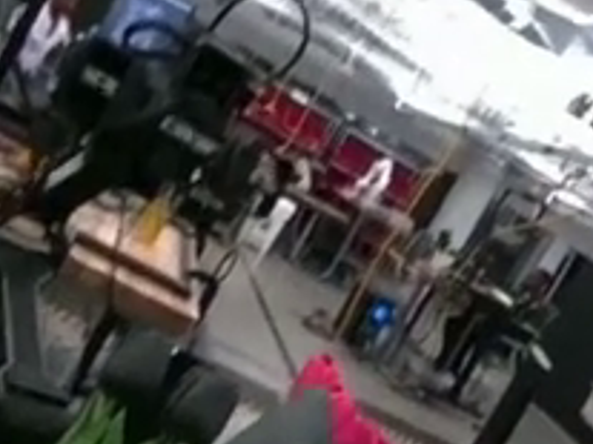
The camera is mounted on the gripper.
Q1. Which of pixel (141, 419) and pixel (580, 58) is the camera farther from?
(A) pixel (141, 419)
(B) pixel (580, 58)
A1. (B) pixel (580, 58)

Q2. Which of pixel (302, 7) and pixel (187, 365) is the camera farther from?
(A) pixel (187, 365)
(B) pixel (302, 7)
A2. (B) pixel (302, 7)

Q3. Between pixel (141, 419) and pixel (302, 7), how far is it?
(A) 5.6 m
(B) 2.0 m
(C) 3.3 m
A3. (A) 5.6 m

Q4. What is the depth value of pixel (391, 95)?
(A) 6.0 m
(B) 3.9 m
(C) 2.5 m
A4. (A) 6.0 m

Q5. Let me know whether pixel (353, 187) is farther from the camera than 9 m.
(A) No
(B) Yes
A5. (A) No

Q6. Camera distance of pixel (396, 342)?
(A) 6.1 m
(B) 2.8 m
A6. (A) 6.1 m

